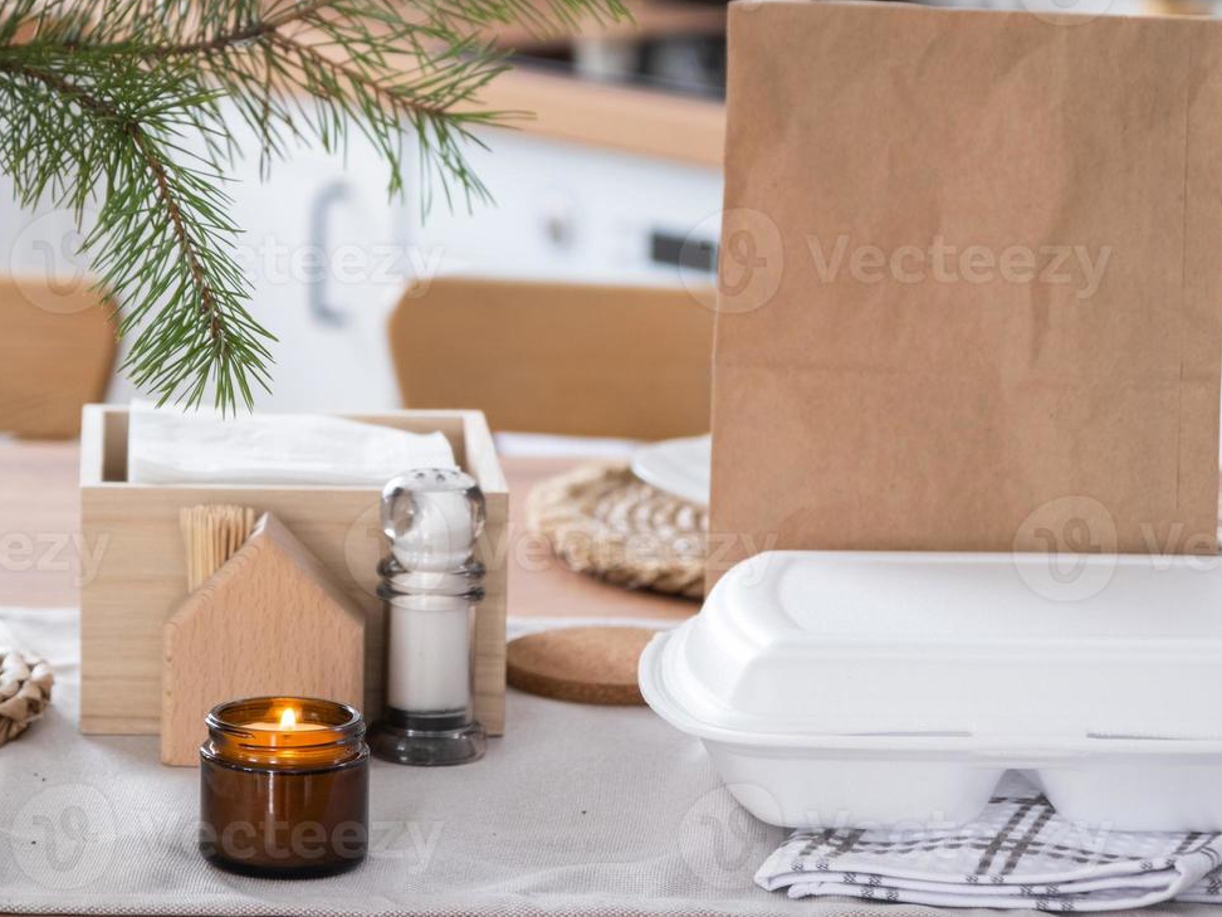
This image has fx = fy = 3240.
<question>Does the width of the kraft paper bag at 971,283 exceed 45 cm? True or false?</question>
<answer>False.</answer>
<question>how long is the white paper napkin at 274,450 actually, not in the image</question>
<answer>Lengthwise, the white paper napkin at 274,450 comes in at around 12.2 cm.</answer>
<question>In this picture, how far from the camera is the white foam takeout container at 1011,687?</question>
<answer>The white foam takeout container at 1011,687 sits 107.4 cm from the camera.</answer>
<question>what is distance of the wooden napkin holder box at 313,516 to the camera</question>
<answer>The wooden napkin holder box at 313,516 appears at a camera distance of 117.9 cm.</answer>
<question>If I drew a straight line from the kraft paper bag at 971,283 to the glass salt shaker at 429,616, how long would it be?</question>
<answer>Taking depth into account, the kraft paper bag at 971,283 and the glass salt shaker at 429,616 are 22.7 cm apart.</answer>
